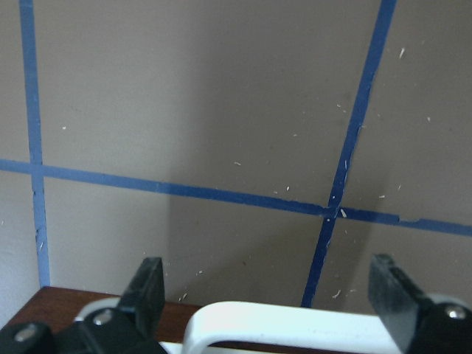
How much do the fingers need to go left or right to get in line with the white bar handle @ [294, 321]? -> 1.3 centimetres to the right
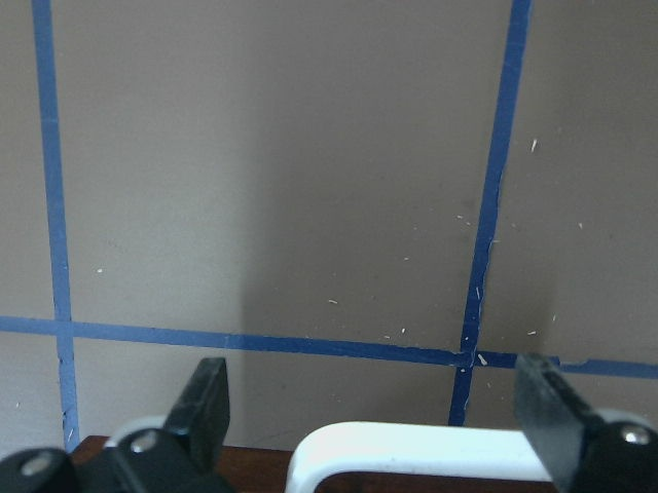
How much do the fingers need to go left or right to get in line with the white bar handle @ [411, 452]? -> 1.3 centimetres to the right
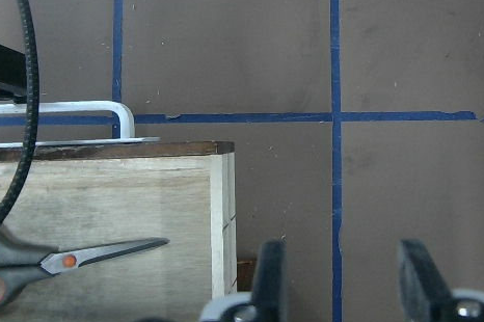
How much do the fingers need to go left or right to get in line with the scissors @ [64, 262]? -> 19.5 centimetres to the left
